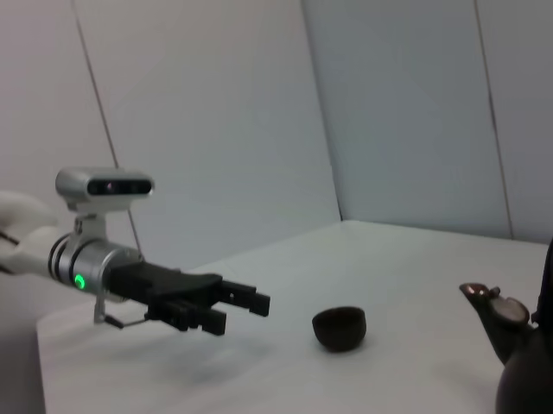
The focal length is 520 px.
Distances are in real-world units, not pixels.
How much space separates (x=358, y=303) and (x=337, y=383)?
0.18 metres

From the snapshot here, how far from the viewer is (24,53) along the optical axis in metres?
0.78

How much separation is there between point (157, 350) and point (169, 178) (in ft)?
1.24

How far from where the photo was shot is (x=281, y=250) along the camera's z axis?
92.7 centimetres

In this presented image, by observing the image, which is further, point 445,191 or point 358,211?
point 358,211

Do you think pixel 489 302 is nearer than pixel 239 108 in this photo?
Yes

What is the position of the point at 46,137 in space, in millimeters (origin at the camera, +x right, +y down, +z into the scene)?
(-359, -108, 804)

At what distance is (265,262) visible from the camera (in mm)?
868

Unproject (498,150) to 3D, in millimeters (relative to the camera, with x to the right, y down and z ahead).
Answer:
(294, -79, 716)

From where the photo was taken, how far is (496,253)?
686mm

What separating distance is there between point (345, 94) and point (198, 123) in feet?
0.89

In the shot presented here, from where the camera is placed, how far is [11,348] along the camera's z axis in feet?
2.60

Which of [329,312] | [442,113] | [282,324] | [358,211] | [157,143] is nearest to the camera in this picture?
[329,312]

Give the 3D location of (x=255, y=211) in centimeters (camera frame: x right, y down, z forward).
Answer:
(-5.0, 0.7, 97.2)

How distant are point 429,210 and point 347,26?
13.55 inches

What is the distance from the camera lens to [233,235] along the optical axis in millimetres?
956

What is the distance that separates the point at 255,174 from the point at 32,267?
0.48 metres

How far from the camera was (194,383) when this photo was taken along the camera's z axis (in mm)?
488

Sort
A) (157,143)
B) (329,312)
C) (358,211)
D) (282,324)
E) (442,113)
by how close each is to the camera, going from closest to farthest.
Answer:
(329,312), (282,324), (442,113), (157,143), (358,211)

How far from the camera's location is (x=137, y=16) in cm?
85.2

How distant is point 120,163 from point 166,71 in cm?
17.3

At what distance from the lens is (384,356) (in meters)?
0.47
